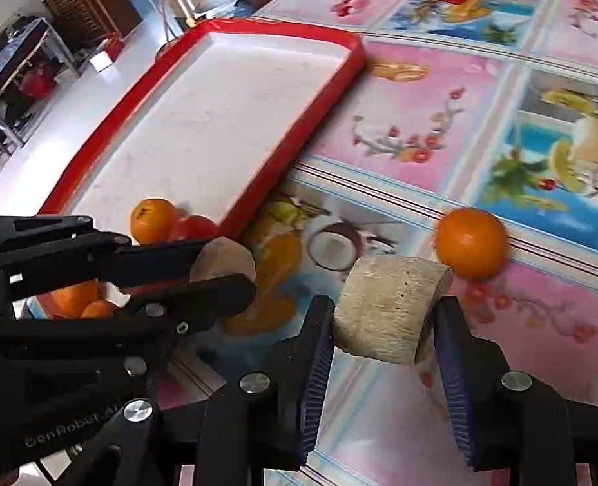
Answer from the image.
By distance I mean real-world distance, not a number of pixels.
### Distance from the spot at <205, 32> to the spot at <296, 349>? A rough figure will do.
around 378 mm

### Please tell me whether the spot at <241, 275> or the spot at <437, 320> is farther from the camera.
the spot at <241, 275>

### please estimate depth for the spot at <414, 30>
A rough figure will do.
around 293 mm

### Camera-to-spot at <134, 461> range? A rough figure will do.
around 62 mm

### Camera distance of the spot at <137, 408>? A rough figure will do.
around 77 mm

